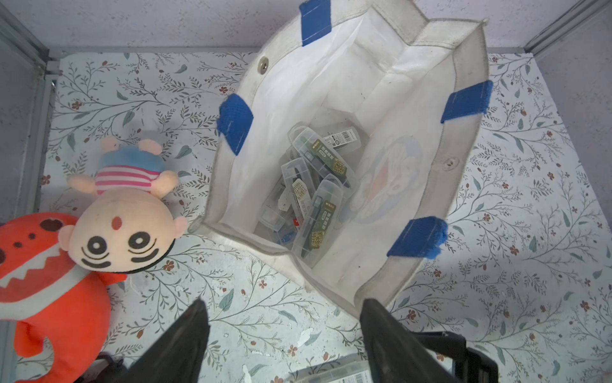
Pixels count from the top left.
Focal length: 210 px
In gripper coordinates, how is the canvas bag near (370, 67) offset from the fingertips, in inches?

Relative to the jaws and in their own frame, the canvas bag is 4.2 inches to the right, 3.8 inches up and 10.2 inches forward.

In this image, how far are the gripper's fingertips from the peach-faced plush doll near (126, 230), in inches?

Distance from the claw tips to the peach-faced plush doll near (126, 230) is estimated at 10.1 inches.

